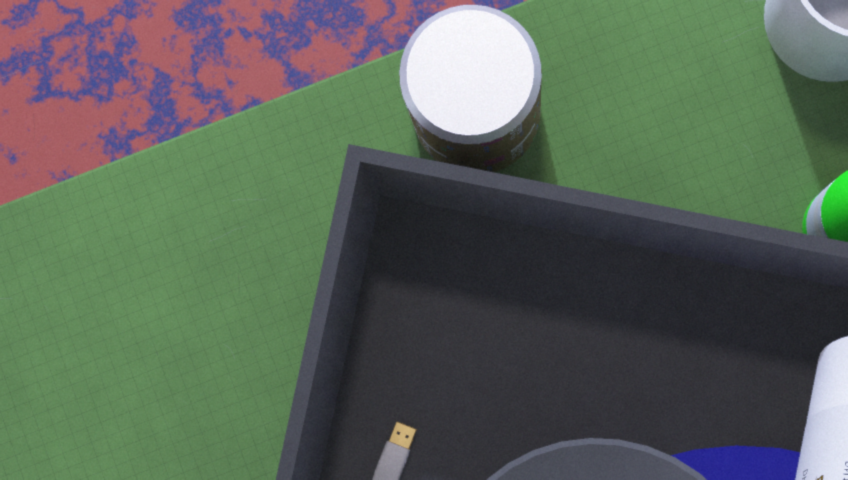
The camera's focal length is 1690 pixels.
<question>Tell me the distance from the viewpoint to the plug located at 395,453. Use centimetres.</question>
<answer>Approximately 95.2 cm</answer>
<question>Checking: how far is the can located at 472,87 from my camera right now? Use centimetres.</question>
<answer>Approximately 87.5 cm</answer>
<question>The spot at 495,156 — depth? Use centimetres.</question>
<answer>Approximately 92.5 cm</answer>
<question>What's the additional depth of the spot at 405,26 compared with the spot at 511,278? Use centimetres.</question>
<answer>Approximately 92.6 cm</answer>
